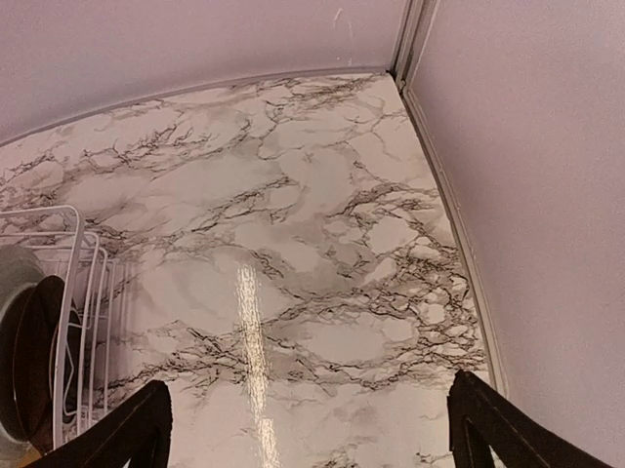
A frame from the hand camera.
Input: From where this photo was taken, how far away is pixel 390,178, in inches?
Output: 15.3 in from the camera.
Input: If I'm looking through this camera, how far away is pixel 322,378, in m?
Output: Estimated at 0.299 m.
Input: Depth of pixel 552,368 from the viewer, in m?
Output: It's about 0.236 m away.
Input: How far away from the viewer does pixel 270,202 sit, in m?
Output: Estimated at 0.374 m.
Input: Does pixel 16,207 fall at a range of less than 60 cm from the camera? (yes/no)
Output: yes
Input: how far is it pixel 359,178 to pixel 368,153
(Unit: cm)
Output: ~4.0 cm
